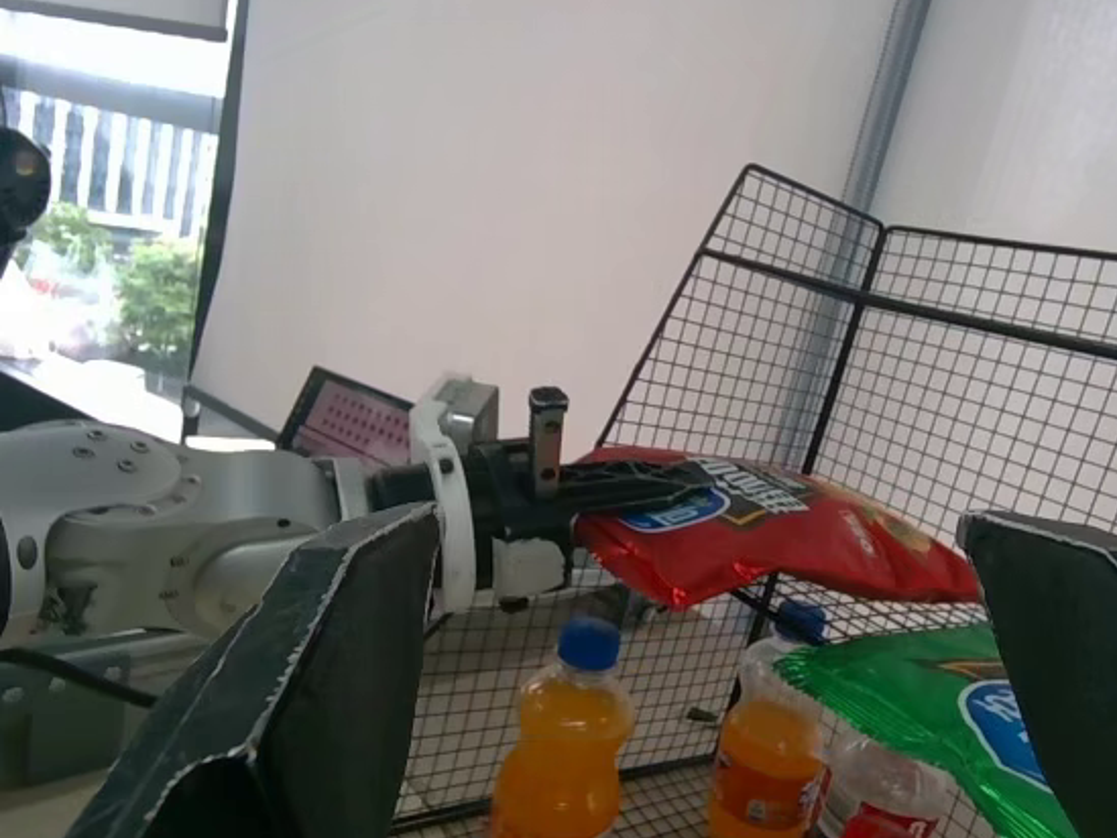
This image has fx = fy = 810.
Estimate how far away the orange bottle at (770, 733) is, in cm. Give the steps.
Physical size ≈ 5.5 cm
Endpoints: (723, 724), (823, 744)
Size in the image = √((823 − 723)² + (744 − 724)²) = 102 px
Distance from the camera = focal length × physical size / size in the image = 810 × 5.5 / 102 = 43.7 cm
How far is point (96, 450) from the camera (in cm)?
24.3
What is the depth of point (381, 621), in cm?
8.0
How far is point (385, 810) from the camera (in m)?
0.078
